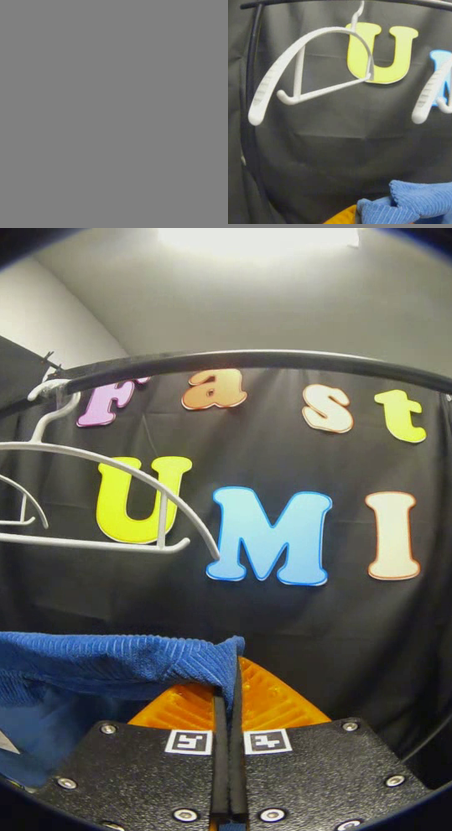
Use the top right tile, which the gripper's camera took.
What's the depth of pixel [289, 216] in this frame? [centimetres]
109.8 centimetres
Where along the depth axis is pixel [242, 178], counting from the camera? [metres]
0.886 metres
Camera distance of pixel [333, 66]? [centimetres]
88.4 centimetres
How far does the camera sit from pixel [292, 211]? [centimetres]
105.7 centimetres
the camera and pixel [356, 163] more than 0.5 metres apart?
yes
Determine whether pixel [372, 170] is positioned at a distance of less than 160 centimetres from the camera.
yes
